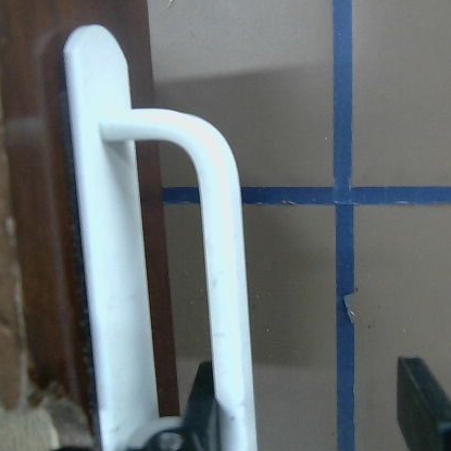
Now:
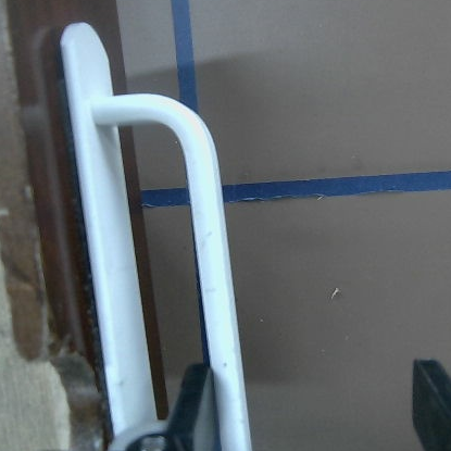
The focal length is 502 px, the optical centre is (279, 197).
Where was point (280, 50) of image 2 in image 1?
[450, 46]
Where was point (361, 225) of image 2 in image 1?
out of view
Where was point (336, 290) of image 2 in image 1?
out of view
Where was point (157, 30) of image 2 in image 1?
[313, 18]
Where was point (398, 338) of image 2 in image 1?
out of view
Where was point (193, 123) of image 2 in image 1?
moved
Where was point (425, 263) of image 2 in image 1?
out of view
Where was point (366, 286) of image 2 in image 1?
out of view
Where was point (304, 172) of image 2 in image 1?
out of view
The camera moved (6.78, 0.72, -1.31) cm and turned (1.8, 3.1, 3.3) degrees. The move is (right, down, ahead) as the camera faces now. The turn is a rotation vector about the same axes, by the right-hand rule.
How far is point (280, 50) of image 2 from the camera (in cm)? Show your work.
Match in image 1: (450, 46)
Lens distortion: small
With the camera's turn undone = (450, 46) rotated by (-1.8, -3.1, -3.3) degrees = (411, 57)
Shift in x = 411 - 280 = 131 px
Pixels from centre = 411 - 279 = 132 px
Depth = (focal length * move right - pixels from centre * move ahead) / shift = (502 * 6.78 - 132 * (-1.31)) / 131 = (3403.56 - (-172.92)) / 131 = 3576.48 / 131 = 27.3 cm
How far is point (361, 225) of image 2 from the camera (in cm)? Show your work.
Match in image 1: out of view, so can't triangulate
Estimated depth ≈ 27.5 cm
